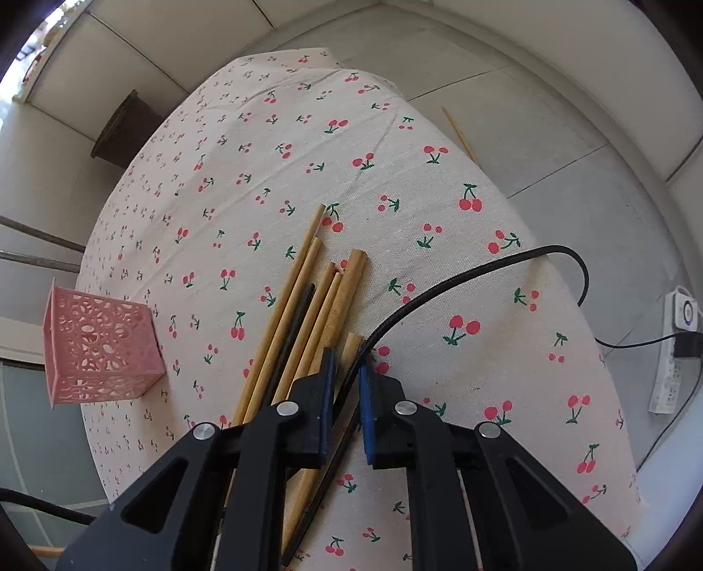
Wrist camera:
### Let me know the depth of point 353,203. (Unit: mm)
Point 353,203 sits about 146 millimeters away.

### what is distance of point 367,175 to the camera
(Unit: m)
Maybe 0.146 meters.

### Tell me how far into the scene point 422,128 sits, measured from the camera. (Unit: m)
Looks like 0.142 meters.

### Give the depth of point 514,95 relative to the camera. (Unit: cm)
37.5 centimeters or so.

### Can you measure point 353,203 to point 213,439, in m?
Close to 0.130 meters.

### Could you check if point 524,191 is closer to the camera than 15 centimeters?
No

